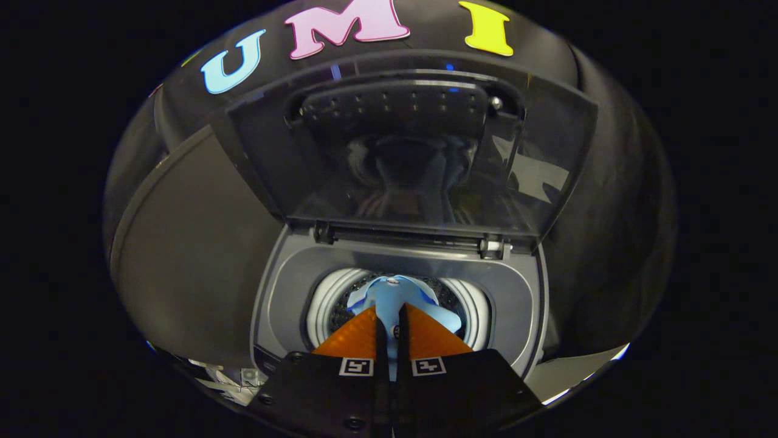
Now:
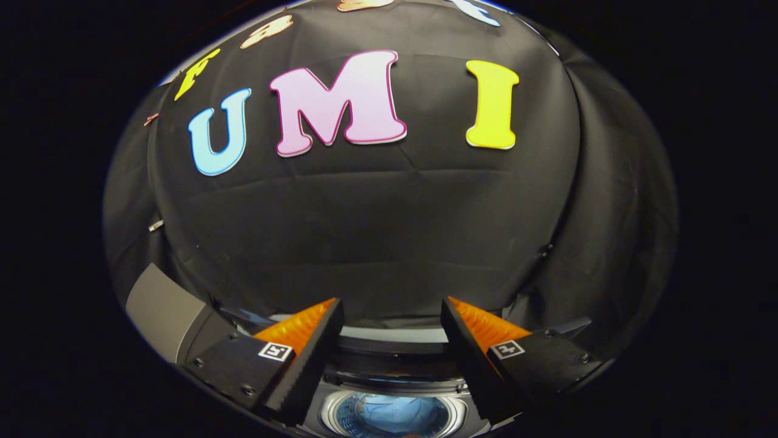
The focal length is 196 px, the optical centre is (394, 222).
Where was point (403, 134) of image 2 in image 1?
[407, 33]
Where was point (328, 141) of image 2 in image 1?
[339, 42]
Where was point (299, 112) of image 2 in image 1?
[312, 29]
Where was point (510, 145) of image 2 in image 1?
[509, 53]
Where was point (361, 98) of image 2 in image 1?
[368, 15]
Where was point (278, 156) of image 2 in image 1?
[291, 60]
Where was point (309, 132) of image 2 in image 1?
[322, 39]
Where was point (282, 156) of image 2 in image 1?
[295, 59]
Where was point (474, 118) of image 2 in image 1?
[471, 31]
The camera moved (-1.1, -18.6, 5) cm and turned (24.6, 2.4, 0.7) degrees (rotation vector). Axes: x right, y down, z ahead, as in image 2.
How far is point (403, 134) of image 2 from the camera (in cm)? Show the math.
Match in image 1: (407, 33)
Lens distortion: too large to triangulate
Depth by eye ≈ 44.7 cm
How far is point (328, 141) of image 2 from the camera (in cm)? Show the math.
Match in image 1: (339, 42)
Lens distortion: too large to triangulate
Depth by eye ≈ 45.4 cm
